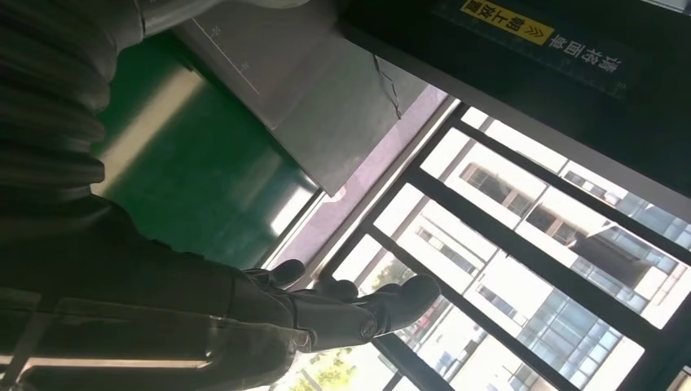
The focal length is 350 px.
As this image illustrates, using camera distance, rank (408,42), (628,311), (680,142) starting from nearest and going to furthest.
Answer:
(680,142)
(408,42)
(628,311)

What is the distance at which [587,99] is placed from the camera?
309 mm

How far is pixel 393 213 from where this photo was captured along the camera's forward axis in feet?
8.998

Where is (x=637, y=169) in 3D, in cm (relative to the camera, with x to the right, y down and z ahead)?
(24.0, -2.5, 28.4)

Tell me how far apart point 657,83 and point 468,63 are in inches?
6.19

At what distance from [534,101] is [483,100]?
4.7 cm

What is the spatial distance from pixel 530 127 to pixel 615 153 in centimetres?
7.2

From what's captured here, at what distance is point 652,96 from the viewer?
11.55 inches

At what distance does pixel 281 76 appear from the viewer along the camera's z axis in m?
0.408

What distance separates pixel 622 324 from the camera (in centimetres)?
216.2

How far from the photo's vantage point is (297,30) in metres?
0.389

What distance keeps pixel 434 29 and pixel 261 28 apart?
185 mm

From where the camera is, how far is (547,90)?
323 mm

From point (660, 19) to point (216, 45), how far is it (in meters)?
0.397

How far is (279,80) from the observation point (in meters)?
0.408

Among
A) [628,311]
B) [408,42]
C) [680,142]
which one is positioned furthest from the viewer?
[628,311]

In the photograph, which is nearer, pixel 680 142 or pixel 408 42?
pixel 680 142

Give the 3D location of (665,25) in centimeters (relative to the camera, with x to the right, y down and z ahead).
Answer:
(28.1, -15.3, 30.5)

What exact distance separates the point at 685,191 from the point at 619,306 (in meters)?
2.532

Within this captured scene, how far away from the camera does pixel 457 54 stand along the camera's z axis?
0.364 metres

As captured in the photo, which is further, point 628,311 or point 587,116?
point 628,311

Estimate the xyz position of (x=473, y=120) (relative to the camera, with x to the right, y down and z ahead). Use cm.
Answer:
(105.8, -64.8, 285.8)

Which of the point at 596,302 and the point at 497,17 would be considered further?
the point at 596,302
